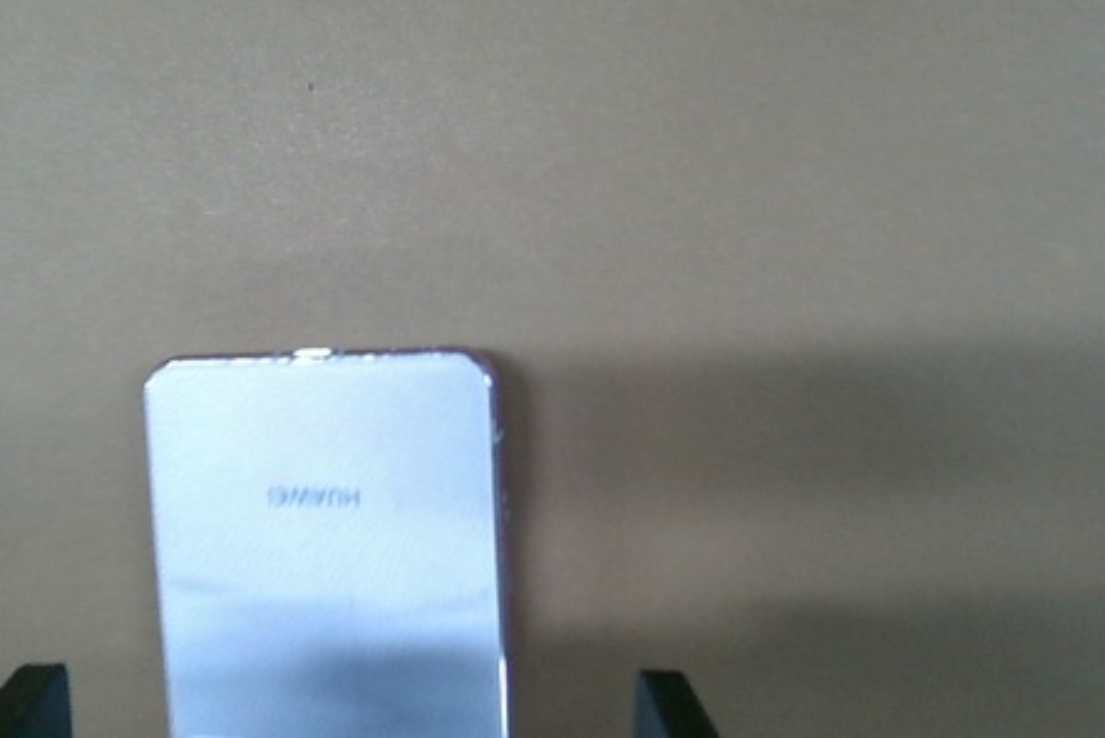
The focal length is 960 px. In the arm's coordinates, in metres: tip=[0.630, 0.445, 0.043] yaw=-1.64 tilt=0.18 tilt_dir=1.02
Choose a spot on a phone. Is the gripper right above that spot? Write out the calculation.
Phone: pixel (324, 478)
Spot straight below the gripper: (397, 631)
Error right in the image ≈ -0.014 m
Error up in the image ≈ 0.031 m
Image right, in the arm's axes = (cos(yaw), sin(yaw)) = (cos(-1.64), sin(-1.64)) = (-0.069, -0.998)
Image up, in the arm's axes = (-sin(yaw), cos(yaw)) = (0.998, -0.069)
Move = error right × image right + error up × image up = -0.014 × (-0.069, -0.998) + 0.031 × (0.998, -0.069) = (0.032, 0.012) m
Goal = tip + move = (0.630, 0.445) + (0.032, 0.012) = (0.662, 0.457) m
Length of the move = √(0.032² + 0.012²) = 0.034 m
Lined up (within 0.02 m)? 0.034 ≥ 0.02, so no
